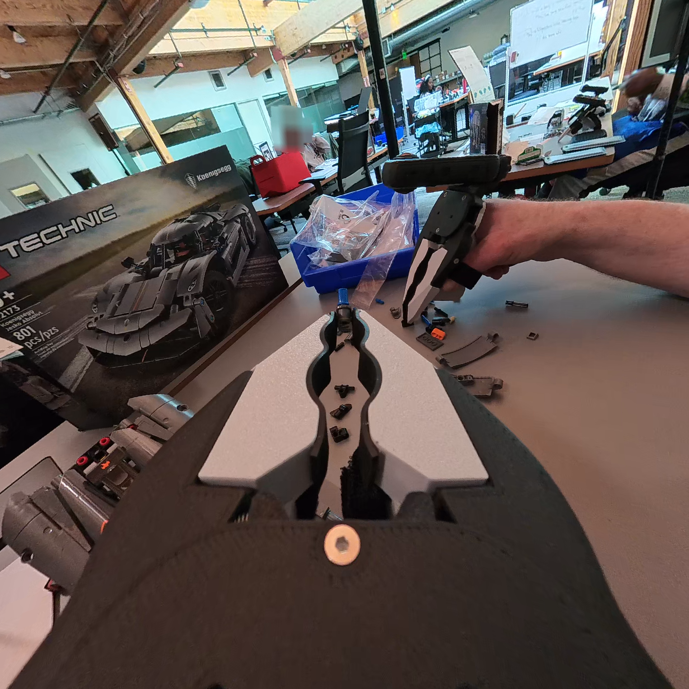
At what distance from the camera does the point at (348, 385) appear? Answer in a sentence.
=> The point at (348, 385) lies at roughly 0.33 m from the camera.
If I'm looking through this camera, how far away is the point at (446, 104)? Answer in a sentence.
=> The estimated depth of the point at (446, 104) from the camera is 4.92 m.
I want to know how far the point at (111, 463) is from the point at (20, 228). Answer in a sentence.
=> distance from the point at (111, 463) to the point at (20, 228) is roughly 0.30 m
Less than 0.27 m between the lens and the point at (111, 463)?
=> yes
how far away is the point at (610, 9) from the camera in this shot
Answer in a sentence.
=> The camera sees the point at (610, 9) at a depth of 3.70 m.
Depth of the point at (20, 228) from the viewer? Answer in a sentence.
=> As far as I can tell, the point at (20, 228) is 0.31 m from the camera.
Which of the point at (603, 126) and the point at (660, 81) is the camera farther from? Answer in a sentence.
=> Of the point at (603, 126) and the point at (660, 81), the one sitting further away is the point at (603, 126).
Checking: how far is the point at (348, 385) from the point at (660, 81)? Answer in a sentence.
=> The 3D distance between the point at (348, 385) and the point at (660, 81) comes to 1.96 m.
